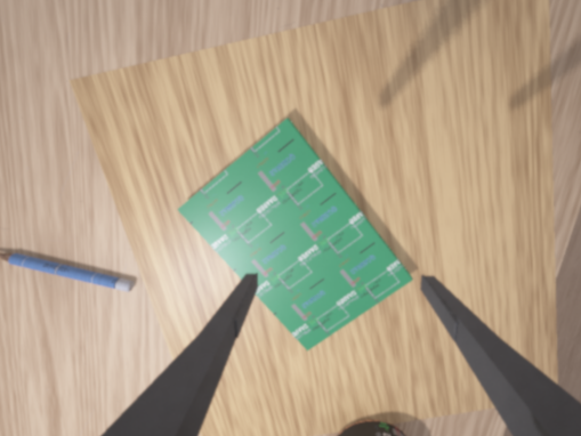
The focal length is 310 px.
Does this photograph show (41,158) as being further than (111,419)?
No

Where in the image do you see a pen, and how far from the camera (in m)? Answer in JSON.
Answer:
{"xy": [66, 271], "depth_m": 0.301}

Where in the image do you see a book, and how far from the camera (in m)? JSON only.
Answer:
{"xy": [296, 236], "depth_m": 0.268}

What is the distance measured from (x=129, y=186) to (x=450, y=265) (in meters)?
0.295

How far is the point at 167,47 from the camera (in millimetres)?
247

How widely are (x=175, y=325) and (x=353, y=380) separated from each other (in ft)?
0.611

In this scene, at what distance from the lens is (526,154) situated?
0.792ft

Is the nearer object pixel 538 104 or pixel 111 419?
pixel 538 104

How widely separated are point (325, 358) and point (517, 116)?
280 mm

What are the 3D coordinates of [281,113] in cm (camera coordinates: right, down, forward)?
(-0.7, -8.6, 25.2)

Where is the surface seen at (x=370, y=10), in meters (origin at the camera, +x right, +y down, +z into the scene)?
(0.061, -0.157, 0.225)

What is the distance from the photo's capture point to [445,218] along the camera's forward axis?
0.263 m

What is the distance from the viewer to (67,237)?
0.302 m

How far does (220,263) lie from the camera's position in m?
0.295

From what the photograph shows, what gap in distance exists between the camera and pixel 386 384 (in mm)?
316

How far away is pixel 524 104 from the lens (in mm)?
231

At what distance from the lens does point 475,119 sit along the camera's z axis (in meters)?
0.238

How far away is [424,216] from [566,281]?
1.085 m
